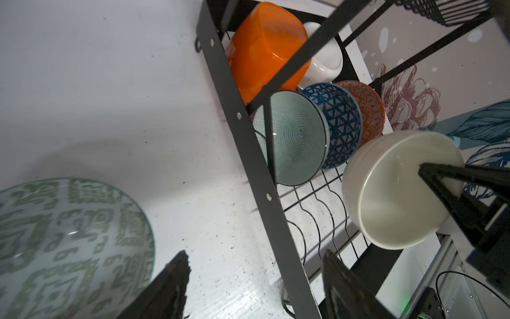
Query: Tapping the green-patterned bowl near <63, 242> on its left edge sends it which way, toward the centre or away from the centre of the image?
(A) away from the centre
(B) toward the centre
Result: (B)
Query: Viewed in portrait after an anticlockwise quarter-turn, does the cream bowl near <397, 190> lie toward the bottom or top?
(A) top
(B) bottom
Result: (A)
